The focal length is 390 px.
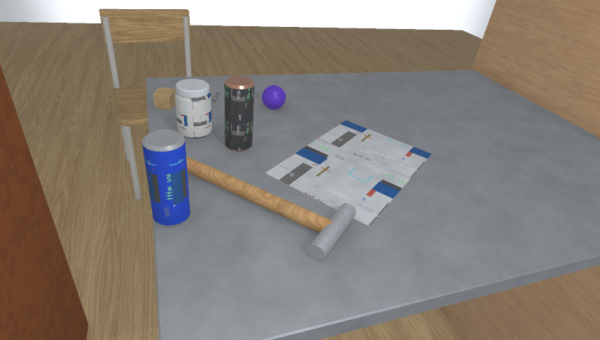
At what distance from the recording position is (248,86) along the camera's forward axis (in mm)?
675

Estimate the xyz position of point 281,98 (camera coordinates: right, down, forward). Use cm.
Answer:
(-4.1, -16.4, 87.9)

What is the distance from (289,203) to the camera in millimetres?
588

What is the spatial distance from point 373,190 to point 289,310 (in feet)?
0.966

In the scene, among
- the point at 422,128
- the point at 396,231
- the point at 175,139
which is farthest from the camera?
the point at 422,128

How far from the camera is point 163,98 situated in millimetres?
840

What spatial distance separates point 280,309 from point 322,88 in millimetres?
708

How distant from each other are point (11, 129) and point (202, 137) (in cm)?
49.8

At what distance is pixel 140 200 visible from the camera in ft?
6.622

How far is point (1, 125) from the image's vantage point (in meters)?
0.844

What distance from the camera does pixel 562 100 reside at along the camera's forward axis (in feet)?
3.440

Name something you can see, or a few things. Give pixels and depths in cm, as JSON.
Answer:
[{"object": "block", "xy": [164, 98], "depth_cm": 84.0}, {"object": "hammer", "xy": [281, 207], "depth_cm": 58.5}, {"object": "ball", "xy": [274, 97], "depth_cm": 87.1}, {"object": "jar", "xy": [193, 108], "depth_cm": 72.2}]

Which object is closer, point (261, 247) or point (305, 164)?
point (261, 247)

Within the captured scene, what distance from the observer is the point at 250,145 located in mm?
747

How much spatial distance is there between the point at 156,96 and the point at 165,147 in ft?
1.325

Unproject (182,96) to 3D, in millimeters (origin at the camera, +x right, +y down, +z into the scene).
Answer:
(-218, -136, 716)

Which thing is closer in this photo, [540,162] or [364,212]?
[364,212]

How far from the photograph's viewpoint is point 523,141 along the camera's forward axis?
35.75 inches
